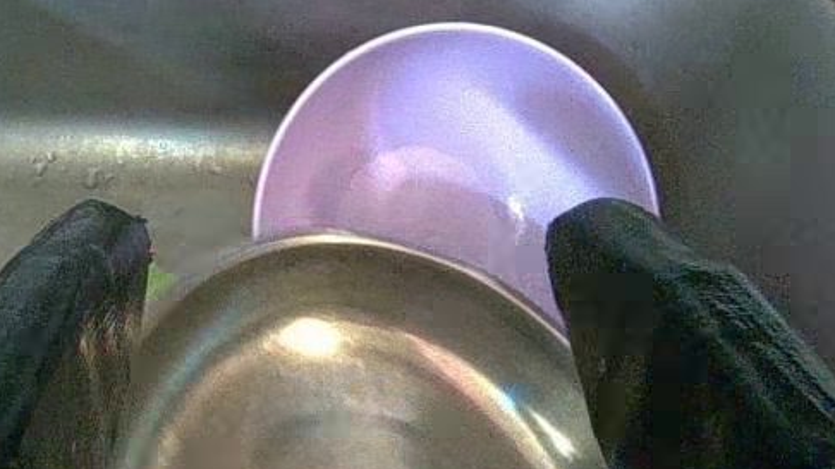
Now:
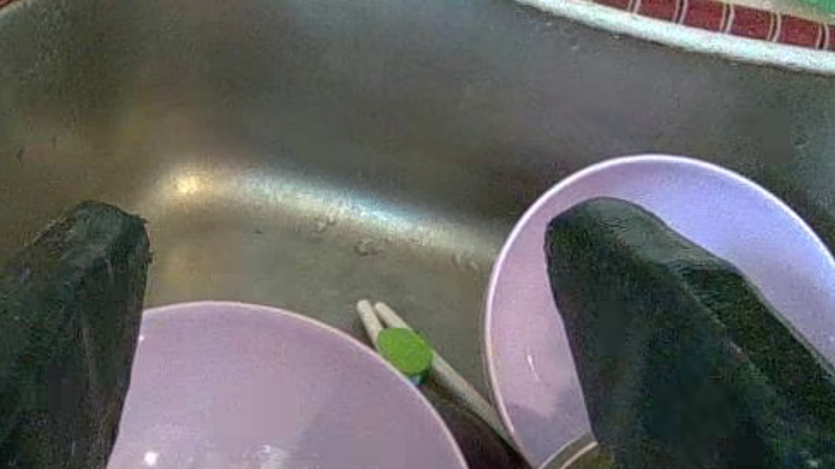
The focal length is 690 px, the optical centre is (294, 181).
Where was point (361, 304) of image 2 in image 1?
hidden
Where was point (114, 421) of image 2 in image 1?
on the gripper
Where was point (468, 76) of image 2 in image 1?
out of view
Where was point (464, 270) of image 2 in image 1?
[207, 176]
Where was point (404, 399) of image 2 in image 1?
hidden
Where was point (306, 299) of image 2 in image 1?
hidden
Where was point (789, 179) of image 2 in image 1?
[492, 11]
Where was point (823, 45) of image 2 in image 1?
out of view
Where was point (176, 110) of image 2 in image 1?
out of view
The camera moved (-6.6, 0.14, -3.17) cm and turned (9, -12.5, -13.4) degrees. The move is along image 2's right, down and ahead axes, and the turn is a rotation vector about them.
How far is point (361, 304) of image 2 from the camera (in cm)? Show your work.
In image 1: hidden, so can't triangulate
Depth ≈ 33.9 cm
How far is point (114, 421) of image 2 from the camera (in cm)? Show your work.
In image 1: it moves with the camera, so can't triangulate
Depth ≈ 8.7 cm
